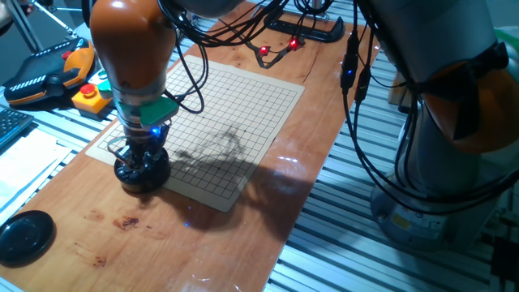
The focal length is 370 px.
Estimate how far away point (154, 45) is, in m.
0.591
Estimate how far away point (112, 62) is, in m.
0.608
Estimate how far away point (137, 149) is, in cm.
82.5
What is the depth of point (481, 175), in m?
0.659
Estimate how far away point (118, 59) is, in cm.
59.7
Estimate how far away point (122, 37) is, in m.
0.566
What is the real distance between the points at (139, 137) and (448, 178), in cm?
59.9
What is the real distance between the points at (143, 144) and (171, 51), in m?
0.254
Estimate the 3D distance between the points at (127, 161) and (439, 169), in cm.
62.8
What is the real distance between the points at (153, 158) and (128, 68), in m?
0.337
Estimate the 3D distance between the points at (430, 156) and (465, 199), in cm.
9.9
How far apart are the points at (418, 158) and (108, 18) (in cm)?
56.9
